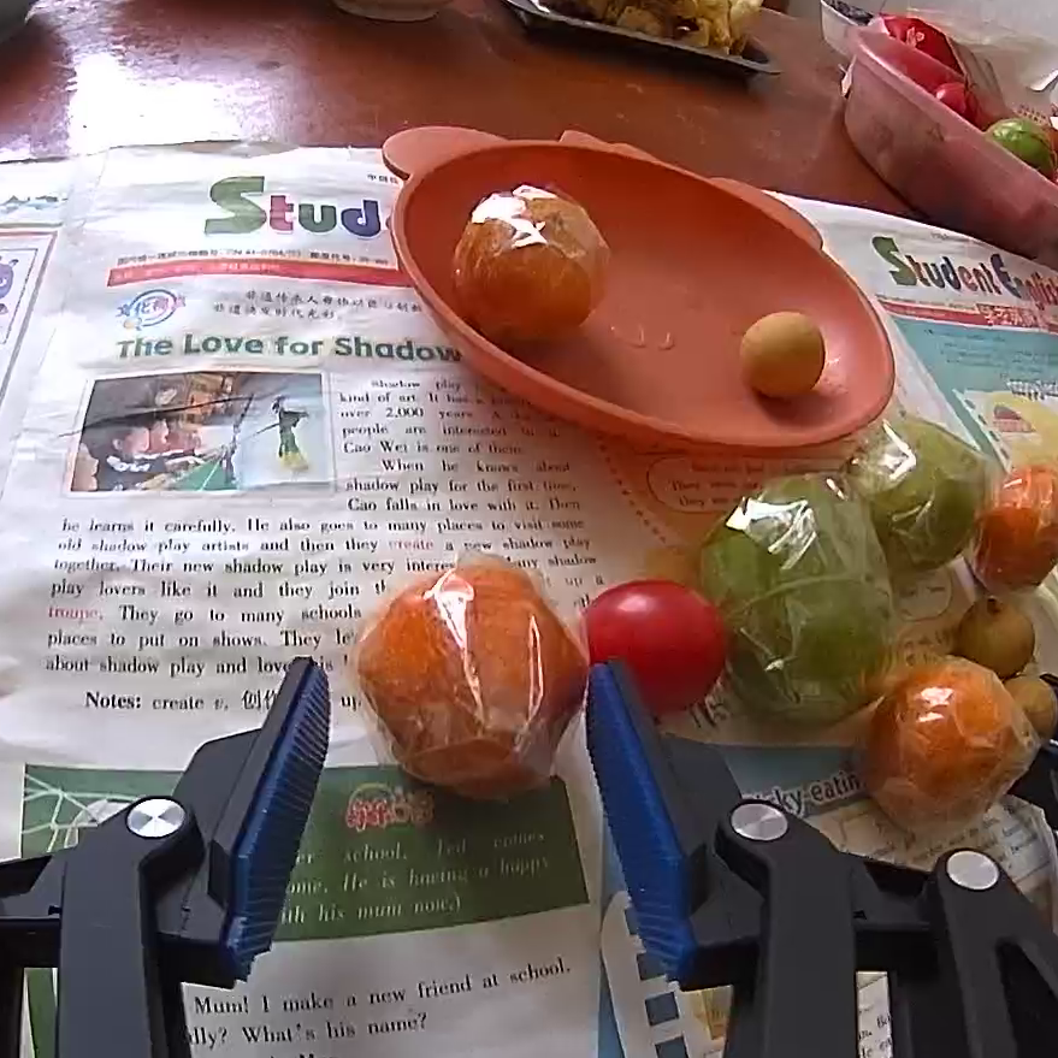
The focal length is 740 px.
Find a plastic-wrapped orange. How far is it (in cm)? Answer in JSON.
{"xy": [470, 672], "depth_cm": 10.8}
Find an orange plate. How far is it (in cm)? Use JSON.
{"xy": [704, 254], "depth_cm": 24.1}
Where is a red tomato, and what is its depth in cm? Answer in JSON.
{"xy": [657, 628], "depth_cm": 13.3}
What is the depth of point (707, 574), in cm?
15.1
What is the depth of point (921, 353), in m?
0.256
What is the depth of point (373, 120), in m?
0.274
